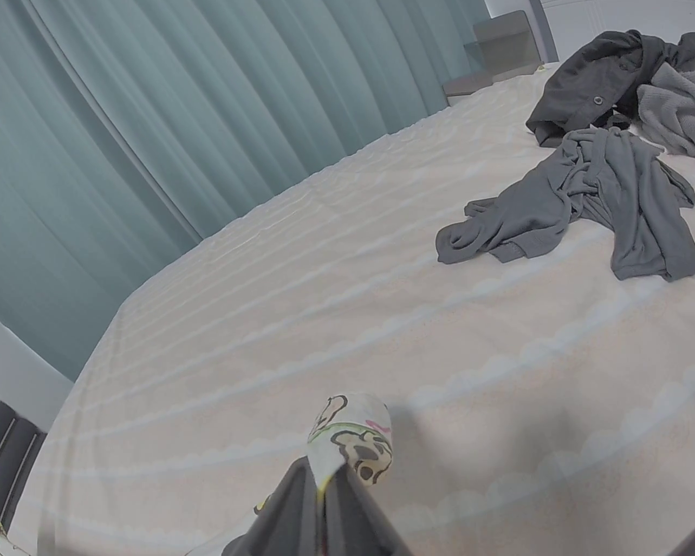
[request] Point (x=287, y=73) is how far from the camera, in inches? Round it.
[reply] I'd estimate 38 in.
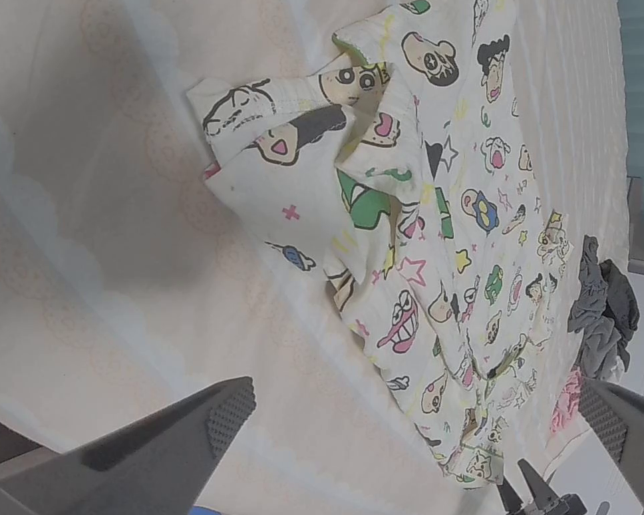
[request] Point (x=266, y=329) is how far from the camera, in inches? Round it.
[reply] I'd estimate 8 in.
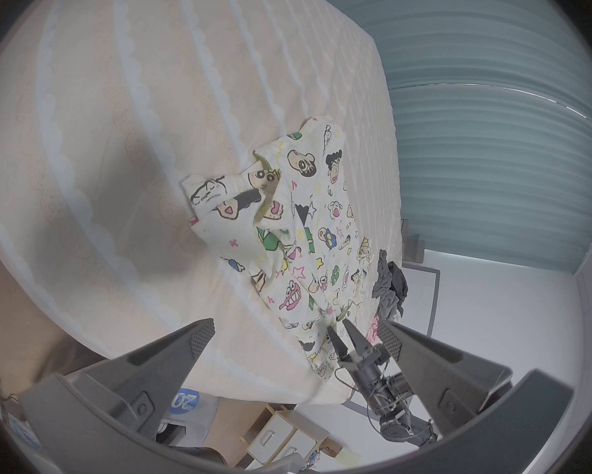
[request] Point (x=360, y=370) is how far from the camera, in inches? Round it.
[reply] I'd estimate 10 in.
